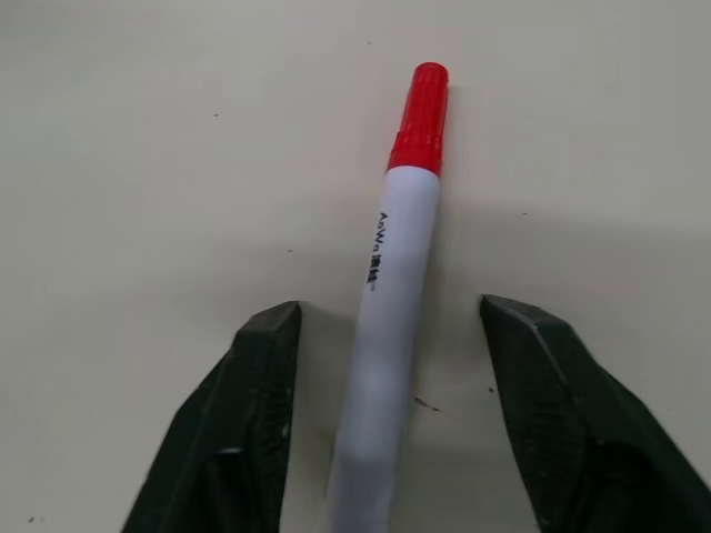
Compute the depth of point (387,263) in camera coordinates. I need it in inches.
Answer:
4.0 in.
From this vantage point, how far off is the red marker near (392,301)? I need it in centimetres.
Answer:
9.9 cm.
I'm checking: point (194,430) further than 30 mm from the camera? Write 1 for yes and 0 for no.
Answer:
1
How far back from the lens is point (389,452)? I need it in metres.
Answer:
0.091 m.
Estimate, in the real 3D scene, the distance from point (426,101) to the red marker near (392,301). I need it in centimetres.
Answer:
5.6 cm.
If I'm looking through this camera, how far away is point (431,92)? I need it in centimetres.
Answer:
11.7 cm.
